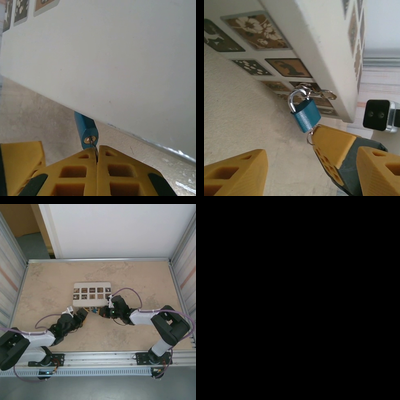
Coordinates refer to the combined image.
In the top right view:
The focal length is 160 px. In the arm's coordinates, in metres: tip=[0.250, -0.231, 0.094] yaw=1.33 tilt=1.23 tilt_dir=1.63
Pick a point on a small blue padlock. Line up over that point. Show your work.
Small blue padlock: at (306, 115)
Spot straight below the gripper: (214, 134)
Error right in the image: about 0.050 m
Error up in the image: about 0.007 m
Image right, in the arm's axes = (cos(yaw), sin(yaw)) = (cos(1.33), sin(1.33)) = (0.238, 0.971)
Image up, in the arm's axes = (-sin(yaw), cos(yaw)) = (-0.971, 0.238)
Move = error right * image right + error up * image up = 0.050 * (0.238, 0.971) + 0.007 * (-0.971, 0.238) = (0.005, 0.050) m
New position = tip + move = (0.250, -0.231) + (0.005, 0.050) = (0.255, -0.181) m
Length of the move = sqrt(0.005^2 + 0.050^2) = 0.050 m
Lined up before the move (within 0.02 m)? 0.050 >= 0.02, so no
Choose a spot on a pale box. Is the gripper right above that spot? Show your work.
Pale box: at (315, 45)
Spot straight below the gripper: (214, 134)
Error right in the image: about 0.004 m
Error up in the image: about 0.062 m
Image right, in the arm's axes = (cos(yaw), sin(yaw)) = (cos(1.33), sin(1.33)) = (0.238, 0.971)
Image up, in the arm's axes = (-sin(yaw), cos(yaw)) = (-0.971, 0.238)
Move = error right * image right + error up * image up = 0.004 * (0.238, 0.971) + 0.062 * (-0.971, 0.238) = (-0.059, 0.019) m
New position = tip + move = (0.250, -0.231) + (-0.059, 0.019) = (0.191, -0.212) m
Length of the move = sqrt((-0.059)^2 + 0.019^2) = 0.062 m
Lined up (within 0.02 m)? 0.062 >= 0.02, so no
